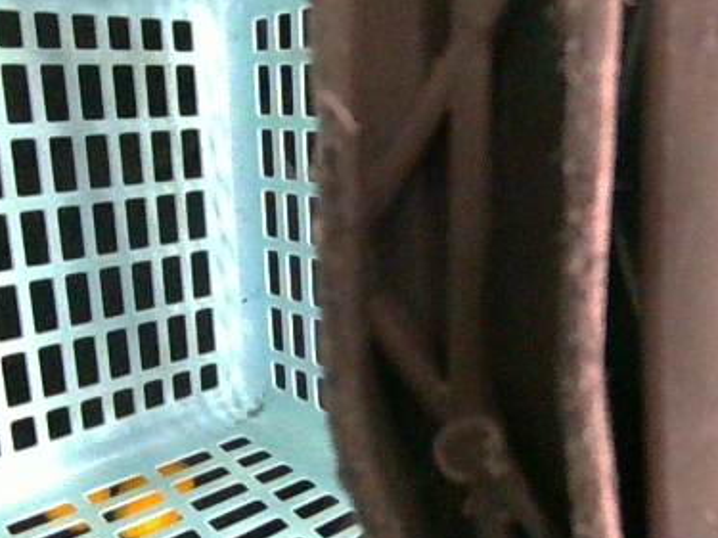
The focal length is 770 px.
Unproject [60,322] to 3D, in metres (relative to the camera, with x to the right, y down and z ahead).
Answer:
(-0.124, 0.022, 0.334)

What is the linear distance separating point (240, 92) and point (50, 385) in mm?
151

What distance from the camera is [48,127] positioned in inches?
12.41

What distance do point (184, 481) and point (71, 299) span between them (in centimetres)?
9.3

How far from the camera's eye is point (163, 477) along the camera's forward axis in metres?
0.349

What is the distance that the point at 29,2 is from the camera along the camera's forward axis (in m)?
0.298

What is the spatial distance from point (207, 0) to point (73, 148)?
0.281ft

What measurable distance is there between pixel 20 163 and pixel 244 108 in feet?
0.314

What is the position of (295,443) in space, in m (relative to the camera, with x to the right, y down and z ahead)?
(-0.029, 0.082, 0.366)

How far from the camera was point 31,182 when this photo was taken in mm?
317

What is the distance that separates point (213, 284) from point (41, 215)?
0.082 m

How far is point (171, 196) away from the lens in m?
0.352

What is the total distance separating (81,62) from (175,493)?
18.3 centimetres

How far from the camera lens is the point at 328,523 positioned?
310 mm

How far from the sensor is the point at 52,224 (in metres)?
0.325

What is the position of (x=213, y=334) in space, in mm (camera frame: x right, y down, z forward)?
(-69, 31, 378)

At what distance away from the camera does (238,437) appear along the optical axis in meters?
0.378

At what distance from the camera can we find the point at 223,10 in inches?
13.58
